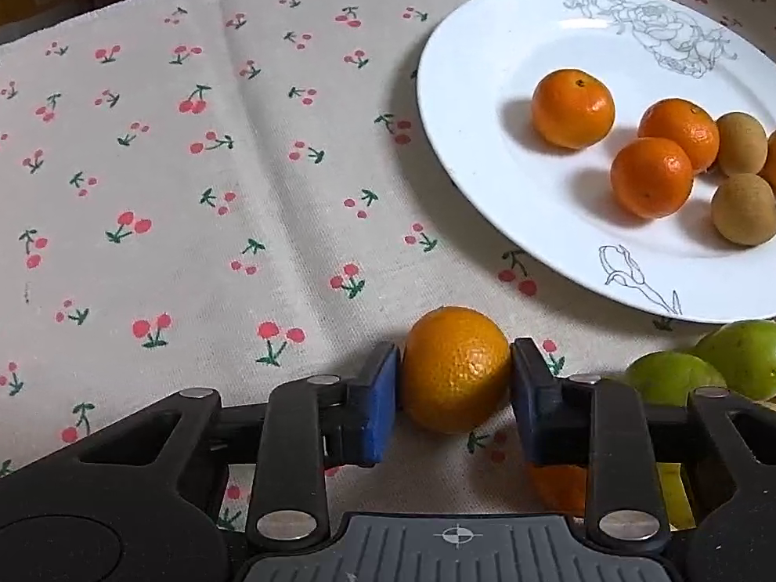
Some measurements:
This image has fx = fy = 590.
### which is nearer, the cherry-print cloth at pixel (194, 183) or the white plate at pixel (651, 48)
The cherry-print cloth.

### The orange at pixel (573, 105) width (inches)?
Approx. 1.3 inches.

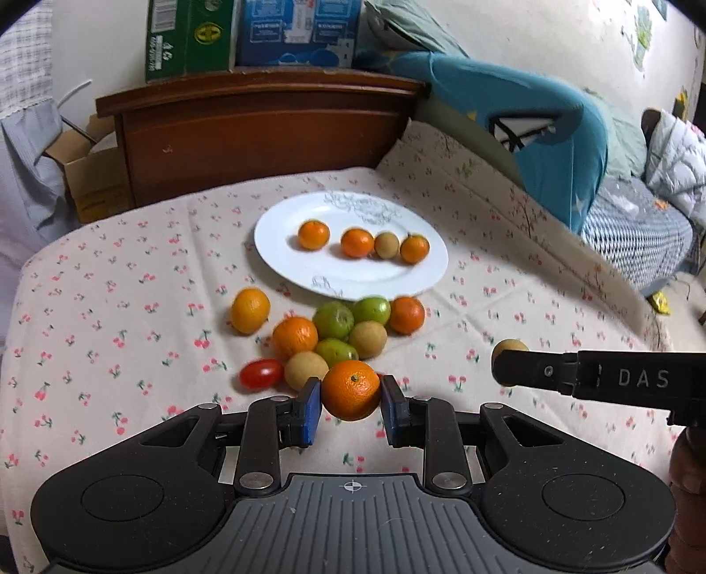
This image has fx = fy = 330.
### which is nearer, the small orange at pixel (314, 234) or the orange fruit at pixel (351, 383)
The orange fruit.

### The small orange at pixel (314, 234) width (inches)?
Approx. 1.3 inches.

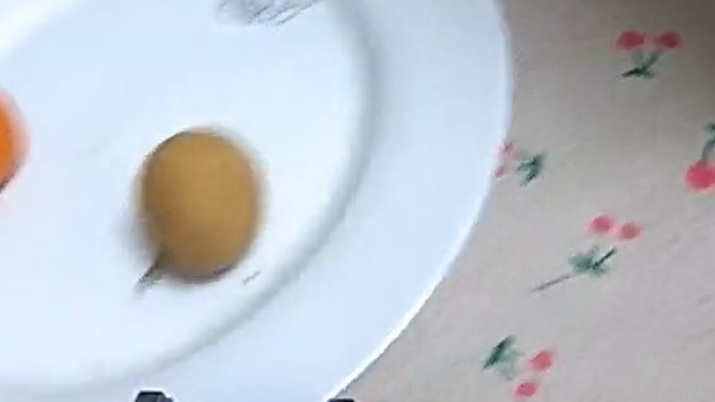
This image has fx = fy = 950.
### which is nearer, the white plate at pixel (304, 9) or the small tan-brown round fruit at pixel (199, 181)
The small tan-brown round fruit.

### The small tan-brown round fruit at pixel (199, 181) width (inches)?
Approx. 1.0 inches.

